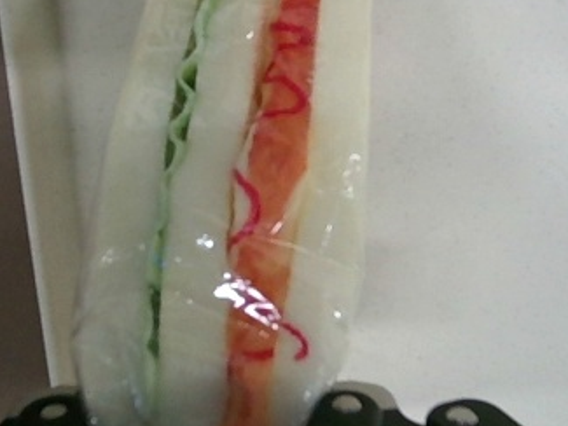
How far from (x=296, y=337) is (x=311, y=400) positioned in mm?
10

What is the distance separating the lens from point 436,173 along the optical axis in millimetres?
198

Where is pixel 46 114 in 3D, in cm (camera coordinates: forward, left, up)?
(19.2, 6.7, 2.8)

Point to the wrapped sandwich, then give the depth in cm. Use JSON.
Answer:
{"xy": [235, 240], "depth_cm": 11.7}

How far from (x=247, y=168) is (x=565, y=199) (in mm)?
120

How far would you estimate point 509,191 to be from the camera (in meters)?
0.20

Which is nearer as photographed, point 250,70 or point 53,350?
point 250,70

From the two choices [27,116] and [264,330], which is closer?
[264,330]

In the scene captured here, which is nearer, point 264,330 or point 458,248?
point 264,330

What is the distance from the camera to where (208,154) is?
0.404ft

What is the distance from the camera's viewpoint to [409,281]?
8.43 inches

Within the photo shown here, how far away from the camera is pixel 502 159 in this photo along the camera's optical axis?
0.20m

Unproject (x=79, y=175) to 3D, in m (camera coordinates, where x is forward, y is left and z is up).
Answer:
(0.200, 0.060, 0.011)

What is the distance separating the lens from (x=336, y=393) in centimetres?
11.5

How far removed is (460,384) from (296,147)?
0.458ft

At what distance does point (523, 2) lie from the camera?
0.18 m

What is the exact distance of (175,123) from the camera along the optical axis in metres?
0.13

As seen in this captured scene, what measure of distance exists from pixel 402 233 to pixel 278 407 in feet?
0.35
